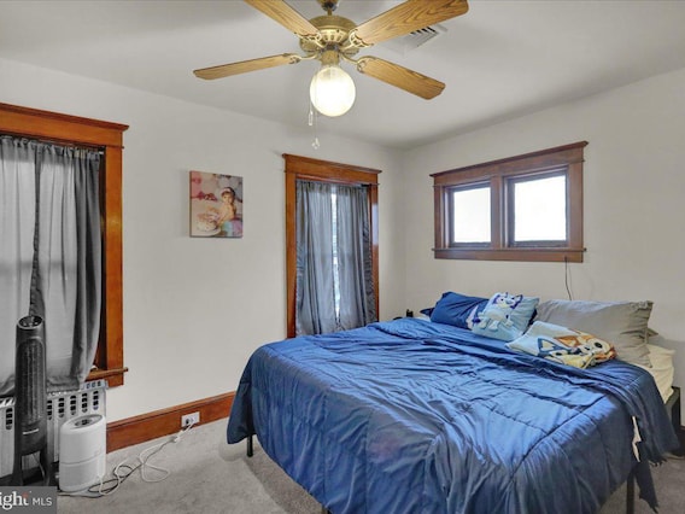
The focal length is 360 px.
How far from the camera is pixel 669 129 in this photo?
2.28 m

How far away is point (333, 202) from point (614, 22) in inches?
97.7

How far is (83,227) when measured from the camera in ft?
8.10

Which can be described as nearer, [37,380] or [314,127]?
[37,380]

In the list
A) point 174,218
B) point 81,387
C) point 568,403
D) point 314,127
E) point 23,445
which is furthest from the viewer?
point 314,127

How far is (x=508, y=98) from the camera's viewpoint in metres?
2.69

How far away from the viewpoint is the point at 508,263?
3198 mm

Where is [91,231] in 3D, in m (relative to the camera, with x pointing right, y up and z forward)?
(-1.66, 0.17, 2.49)

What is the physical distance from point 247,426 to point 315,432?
0.82 meters

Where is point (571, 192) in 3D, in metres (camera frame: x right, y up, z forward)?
(1.79, 0.51, 2.76)

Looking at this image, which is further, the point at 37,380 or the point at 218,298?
the point at 218,298

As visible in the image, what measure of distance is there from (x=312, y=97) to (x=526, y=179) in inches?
93.2

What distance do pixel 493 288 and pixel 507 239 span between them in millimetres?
469

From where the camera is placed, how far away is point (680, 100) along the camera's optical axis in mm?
2236

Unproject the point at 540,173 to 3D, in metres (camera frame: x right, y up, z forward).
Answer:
(1.68, 0.71, 3.00)

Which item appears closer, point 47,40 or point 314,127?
point 47,40

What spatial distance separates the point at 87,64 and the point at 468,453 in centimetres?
291

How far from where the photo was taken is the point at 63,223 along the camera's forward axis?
2.42 meters

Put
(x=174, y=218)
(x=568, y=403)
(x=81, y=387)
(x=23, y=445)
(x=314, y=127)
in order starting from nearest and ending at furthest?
(x=568, y=403), (x=23, y=445), (x=81, y=387), (x=174, y=218), (x=314, y=127)

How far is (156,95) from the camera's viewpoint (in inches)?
107

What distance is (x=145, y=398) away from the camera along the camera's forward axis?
8.75 feet

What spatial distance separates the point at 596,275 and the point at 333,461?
7.63 ft

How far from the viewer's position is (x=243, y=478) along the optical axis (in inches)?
85.2
